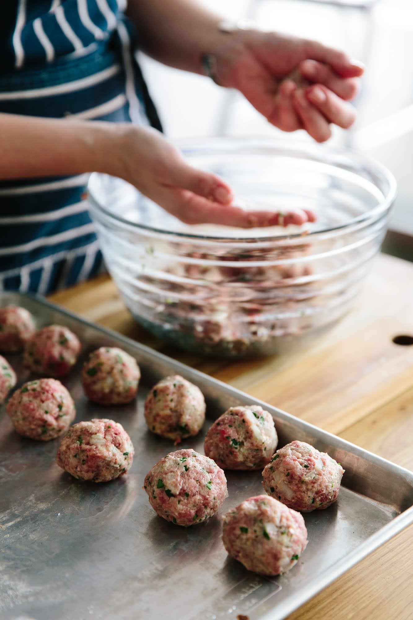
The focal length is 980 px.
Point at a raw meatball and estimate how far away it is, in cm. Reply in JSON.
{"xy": [186, 487], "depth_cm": 58.8}
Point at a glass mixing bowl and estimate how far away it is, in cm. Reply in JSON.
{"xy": [247, 262], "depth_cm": 68.7}
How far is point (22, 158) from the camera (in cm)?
71.5
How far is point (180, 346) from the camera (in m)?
0.76
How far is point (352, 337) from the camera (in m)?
0.78
